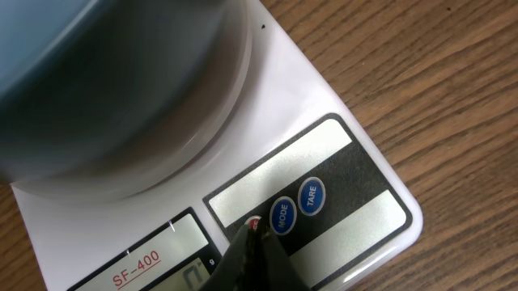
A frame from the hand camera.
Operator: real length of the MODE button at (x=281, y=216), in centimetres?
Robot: 1.6 centimetres
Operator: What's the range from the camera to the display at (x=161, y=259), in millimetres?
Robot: 110 millimetres
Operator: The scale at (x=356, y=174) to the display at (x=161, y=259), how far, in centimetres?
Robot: 8.9 centimetres
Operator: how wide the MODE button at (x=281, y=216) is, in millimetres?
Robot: 11 millimetres
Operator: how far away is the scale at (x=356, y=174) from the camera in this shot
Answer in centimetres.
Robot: 10.8 centimetres
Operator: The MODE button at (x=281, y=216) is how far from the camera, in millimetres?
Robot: 108 millimetres
